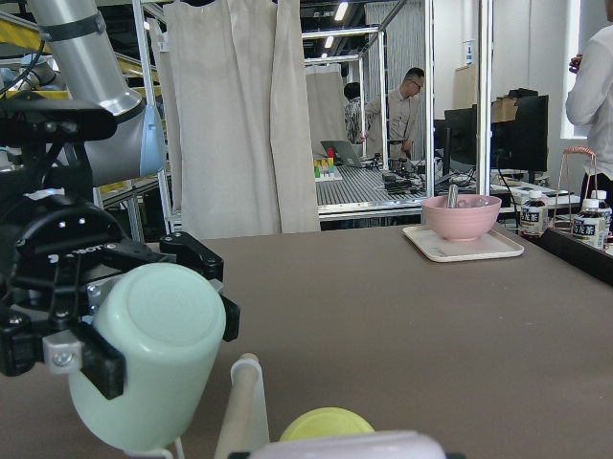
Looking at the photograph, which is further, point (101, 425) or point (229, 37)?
point (229, 37)

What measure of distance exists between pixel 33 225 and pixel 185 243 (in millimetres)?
99

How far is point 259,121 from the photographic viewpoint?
1.869 m

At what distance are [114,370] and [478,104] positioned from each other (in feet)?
4.184

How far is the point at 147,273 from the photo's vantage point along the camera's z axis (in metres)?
0.254

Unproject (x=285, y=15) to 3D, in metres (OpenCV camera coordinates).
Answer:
(-0.088, -0.862, 1.793)

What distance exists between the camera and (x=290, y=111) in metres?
1.858

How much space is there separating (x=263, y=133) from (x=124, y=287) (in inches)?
66.88

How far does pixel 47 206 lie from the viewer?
29.4cm

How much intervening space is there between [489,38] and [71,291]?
4.268ft

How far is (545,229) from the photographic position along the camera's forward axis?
3.407 ft

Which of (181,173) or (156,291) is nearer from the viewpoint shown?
(156,291)

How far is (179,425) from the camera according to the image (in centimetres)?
26.3

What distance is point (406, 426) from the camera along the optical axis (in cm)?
47.3

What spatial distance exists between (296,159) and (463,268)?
3.588ft

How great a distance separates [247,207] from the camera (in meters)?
1.946

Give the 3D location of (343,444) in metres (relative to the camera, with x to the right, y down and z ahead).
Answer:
(0.009, 0.057, 0.116)

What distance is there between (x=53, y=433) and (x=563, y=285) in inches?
32.59

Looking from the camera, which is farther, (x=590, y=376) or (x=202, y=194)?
(x=202, y=194)

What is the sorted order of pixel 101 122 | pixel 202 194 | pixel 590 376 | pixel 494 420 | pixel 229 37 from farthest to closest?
pixel 202 194, pixel 229 37, pixel 590 376, pixel 494 420, pixel 101 122

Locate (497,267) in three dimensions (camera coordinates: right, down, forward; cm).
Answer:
(39.9, 8.3, 93.2)

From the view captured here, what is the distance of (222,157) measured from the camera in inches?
74.95

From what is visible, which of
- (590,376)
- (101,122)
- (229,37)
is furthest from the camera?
(229,37)
